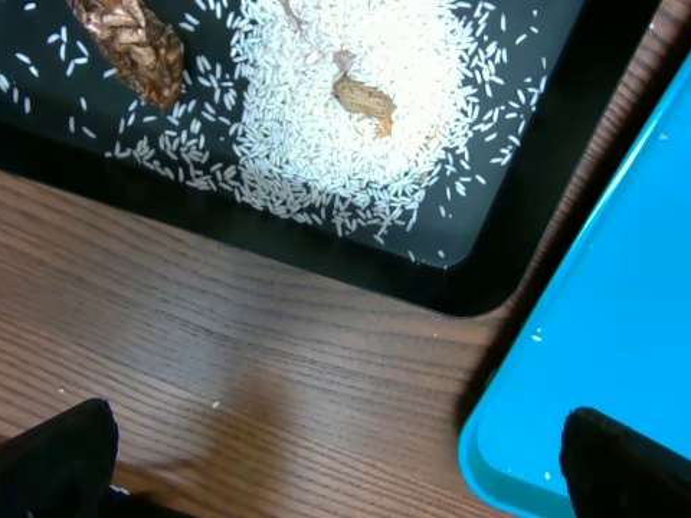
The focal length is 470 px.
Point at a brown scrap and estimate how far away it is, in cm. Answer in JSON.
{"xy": [363, 100], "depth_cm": 20.2}
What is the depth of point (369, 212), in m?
0.231
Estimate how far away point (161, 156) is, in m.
0.218
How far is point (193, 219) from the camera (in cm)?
20.0
